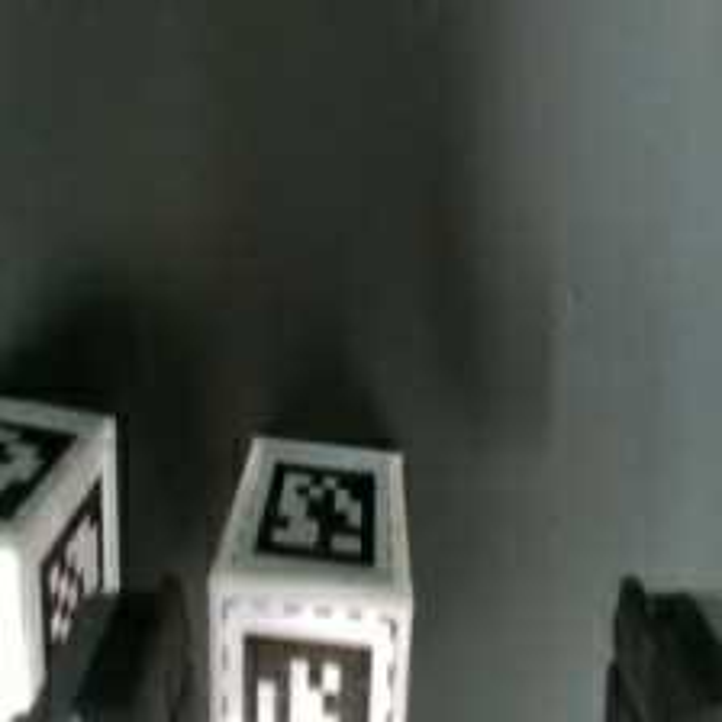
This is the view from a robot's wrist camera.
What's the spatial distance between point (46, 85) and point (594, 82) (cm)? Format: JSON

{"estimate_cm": 10.2}

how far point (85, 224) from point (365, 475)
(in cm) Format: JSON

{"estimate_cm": 6.1}

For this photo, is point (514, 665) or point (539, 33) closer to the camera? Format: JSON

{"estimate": "point (539, 33)"}

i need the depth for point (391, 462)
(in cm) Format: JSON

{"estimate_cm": 10.4}

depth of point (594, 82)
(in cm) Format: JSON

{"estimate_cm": 9.5}

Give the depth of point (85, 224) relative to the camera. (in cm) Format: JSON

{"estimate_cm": 9.9}

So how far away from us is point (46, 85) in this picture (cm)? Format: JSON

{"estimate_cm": 9.5}

